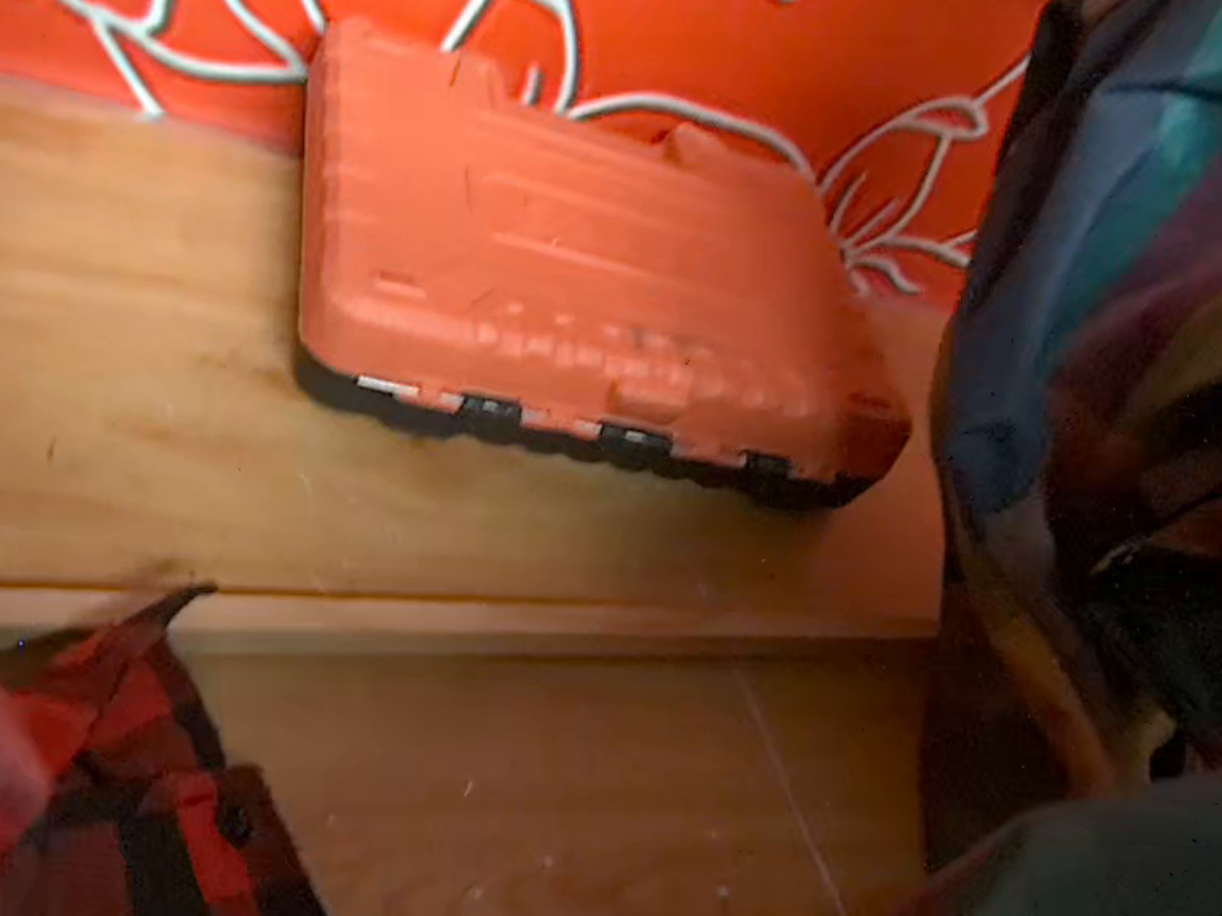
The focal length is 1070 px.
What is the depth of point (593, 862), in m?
0.351
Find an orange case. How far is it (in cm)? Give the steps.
Position in the image: (572, 274)
Edge pixels: (301, 201), (892, 378)
Apparent size = √((892 - 301)² + (378 - 201)²) = 617 px
Actual size ≈ 26.9 cm
Depth = focal length × actual size / apparent size = 1070 × 26.9 / 617 = 46.6 cm
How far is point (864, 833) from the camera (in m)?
0.404
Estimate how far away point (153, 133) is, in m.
0.477
